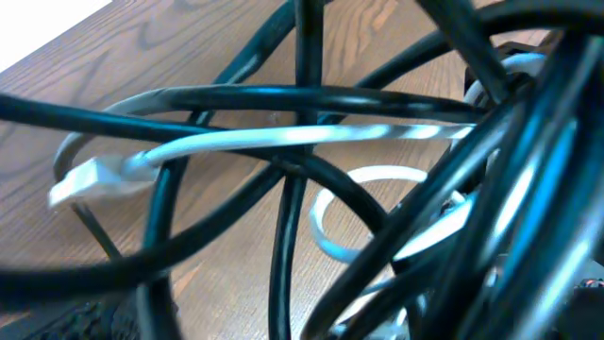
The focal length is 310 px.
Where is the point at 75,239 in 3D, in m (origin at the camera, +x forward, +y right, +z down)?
(0.328, -0.248, 0.075)

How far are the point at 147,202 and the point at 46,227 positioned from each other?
0.335 feet

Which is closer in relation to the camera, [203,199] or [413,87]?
[203,199]

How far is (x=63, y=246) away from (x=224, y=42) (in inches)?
13.36

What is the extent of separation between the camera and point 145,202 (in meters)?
0.356

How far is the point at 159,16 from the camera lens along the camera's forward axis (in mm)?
464

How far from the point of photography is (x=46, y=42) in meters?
0.412

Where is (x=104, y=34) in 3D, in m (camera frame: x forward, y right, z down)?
(0.434, -0.286, -0.194)

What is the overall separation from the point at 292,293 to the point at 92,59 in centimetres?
40.6

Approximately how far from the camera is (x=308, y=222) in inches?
15.05

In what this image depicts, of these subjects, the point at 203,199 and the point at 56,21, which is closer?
the point at 203,199

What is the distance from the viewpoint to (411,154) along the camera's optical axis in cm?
45.3

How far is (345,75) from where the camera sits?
1.601ft

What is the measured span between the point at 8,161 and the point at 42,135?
43mm

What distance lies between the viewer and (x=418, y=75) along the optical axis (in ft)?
1.702

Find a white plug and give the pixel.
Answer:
[85, 181]

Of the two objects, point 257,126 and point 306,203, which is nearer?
point 306,203

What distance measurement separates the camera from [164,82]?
0.422 m
